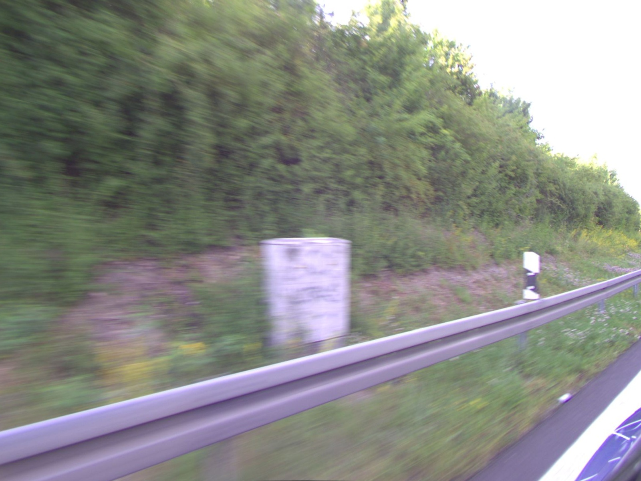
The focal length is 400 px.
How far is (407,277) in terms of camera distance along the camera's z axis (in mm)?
8257

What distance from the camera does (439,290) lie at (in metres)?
8.22

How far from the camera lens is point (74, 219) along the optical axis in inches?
207

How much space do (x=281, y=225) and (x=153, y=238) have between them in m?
2.48

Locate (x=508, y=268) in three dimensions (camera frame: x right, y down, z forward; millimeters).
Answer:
(5360, 756, 11559)

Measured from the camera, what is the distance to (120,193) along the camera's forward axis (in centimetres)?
606

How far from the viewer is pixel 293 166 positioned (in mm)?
8617

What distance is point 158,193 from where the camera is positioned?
6.26m

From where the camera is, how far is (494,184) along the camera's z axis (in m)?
14.0

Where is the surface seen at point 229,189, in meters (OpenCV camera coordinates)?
(-1.75, -0.94, 7.52)

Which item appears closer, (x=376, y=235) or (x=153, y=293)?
(x=153, y=293)

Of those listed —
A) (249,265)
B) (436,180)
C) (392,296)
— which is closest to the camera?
(249,265)

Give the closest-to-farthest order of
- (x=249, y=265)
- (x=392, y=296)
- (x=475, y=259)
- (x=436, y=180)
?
(x=249, y=265) < (x=392, y=296) < (x=475, y=259) < (x=436, y=180)

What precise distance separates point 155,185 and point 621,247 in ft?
88.4

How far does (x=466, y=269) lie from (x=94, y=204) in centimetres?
812

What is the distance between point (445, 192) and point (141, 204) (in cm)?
928

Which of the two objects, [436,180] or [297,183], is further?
[436,180]

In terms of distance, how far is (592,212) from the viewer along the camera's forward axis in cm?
2556

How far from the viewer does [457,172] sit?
12.9 meters

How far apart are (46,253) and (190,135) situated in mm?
2379

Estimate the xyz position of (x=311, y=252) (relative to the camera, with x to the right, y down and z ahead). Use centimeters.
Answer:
(-11, 14, 487)

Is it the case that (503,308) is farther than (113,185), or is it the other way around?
(503,308)

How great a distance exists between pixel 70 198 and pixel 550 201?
22.2m
